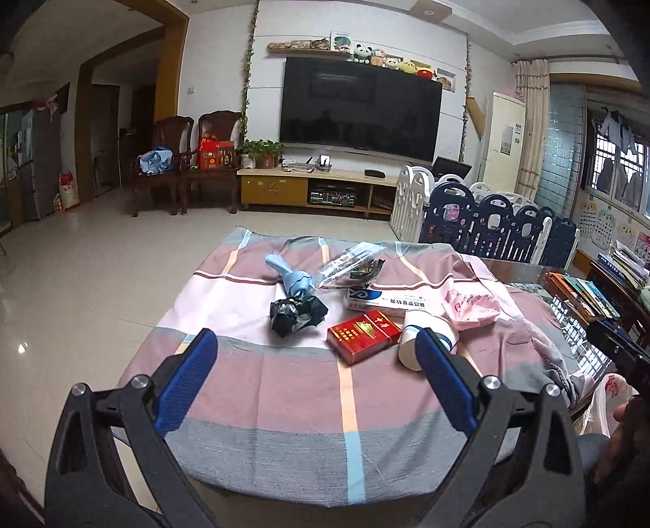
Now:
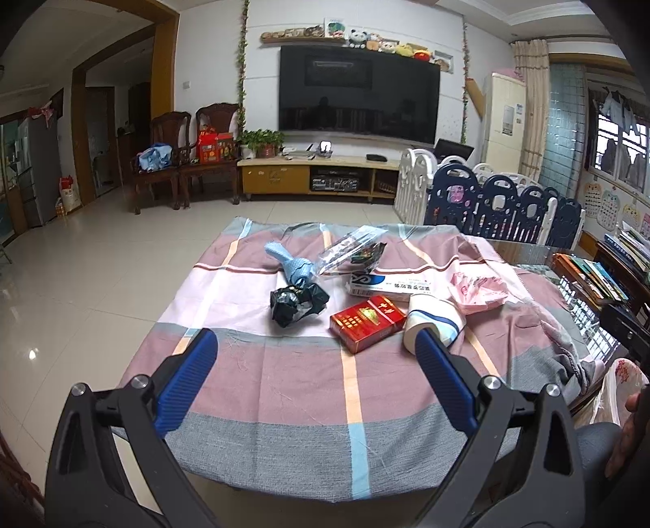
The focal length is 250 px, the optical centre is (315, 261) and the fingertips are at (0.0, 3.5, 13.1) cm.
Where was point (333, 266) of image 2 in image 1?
[332, 280]
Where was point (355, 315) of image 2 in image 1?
[352, 328]
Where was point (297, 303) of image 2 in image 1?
[297, 315]
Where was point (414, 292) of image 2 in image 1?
[409, 308]
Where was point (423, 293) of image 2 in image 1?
[418, 309]
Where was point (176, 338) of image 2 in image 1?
[176, 344]
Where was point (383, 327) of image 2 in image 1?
[379, 341]
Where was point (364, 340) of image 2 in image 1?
[360, 352]
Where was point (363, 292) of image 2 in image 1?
[360, 306]
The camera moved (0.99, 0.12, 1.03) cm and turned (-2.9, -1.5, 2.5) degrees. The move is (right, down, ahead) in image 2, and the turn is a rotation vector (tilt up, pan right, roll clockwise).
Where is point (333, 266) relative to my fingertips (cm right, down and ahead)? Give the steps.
In image 1: (332, 280)
Lens distortion: small
With the camera's turn undone = (332, 280) rotated by (2.9, 1.5, -2.5) degrees = (339, 266)
Disparity in x = 339 - 333 = 6 px, too small to triangulate
Estimated depth ≈ 37.3 cm
Right of the camera = (x - centre x) × depth / focal length = (333 - 315) × 37.3 / 250 = 2.7 cm
Down from the camera = (y - centre y) × depth / focal length = (266 - 261) × 37.3 / 250 = 0.7 cm
From the fingertips = (right, down, depth) - fingertips = (2.7, 0.7, 37.3) - (0.0, 3.5, 13.1) = (2.7, -2.8, 24.2) cm
Would closing now pinch that exact spot? no
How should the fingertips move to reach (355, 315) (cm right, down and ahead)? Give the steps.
In image 1: (352, 328)
Lens distortion: small
With the camera's turn undone = (352, 328) rotated by (2.9, 1.5, -2.5) degrees = (361, 313)
Disparity in x = 361 - 355 = 6 px, too small to triangulate
Estimated depth ≈ 31.6 cm
Right of the camera ≈ 5.2 cm
Down from the camera ≈ 7.1 cm
From the fingertips = (right, down, depth) - fingertips = (5.2, 7.1, 31.6) - (0.0, 3.5, 13.1) = (5.2, 3.6, 18.5) cm
Would closing now pinch that exact spot? no
